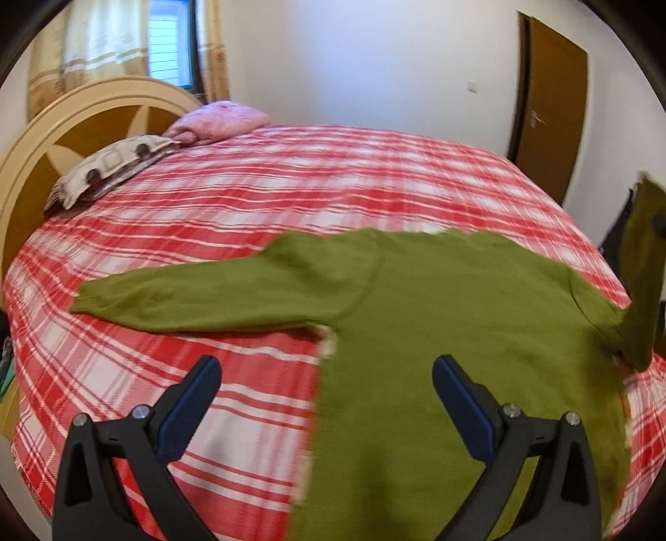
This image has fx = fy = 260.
Who's closer to the camera, the green sweater at x=437, y=333 or the plaid bed at x=291, y=187?
green sweater

What's nearer the camera in this picture, the spot at x=485, y=215 or the spot at x=505, y=342?
spot at x=505, y=342

Find the depth of the spot at x=193, y=409. In inches, please. Leave out the unit.
3.1

